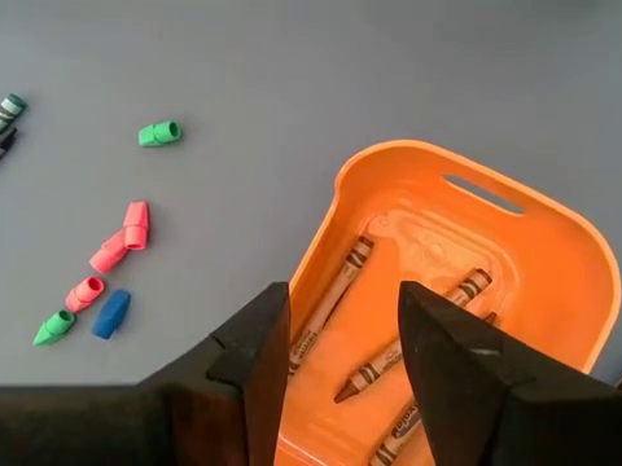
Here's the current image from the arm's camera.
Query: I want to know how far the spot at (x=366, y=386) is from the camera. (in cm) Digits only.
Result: 19.6
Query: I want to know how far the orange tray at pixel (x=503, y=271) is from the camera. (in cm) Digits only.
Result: 19.0
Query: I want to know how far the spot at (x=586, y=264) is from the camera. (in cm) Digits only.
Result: 14.4
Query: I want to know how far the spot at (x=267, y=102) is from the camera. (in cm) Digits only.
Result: 21.3
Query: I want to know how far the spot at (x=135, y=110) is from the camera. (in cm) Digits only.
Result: 22.1
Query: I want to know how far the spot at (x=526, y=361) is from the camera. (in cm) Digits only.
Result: 6.4
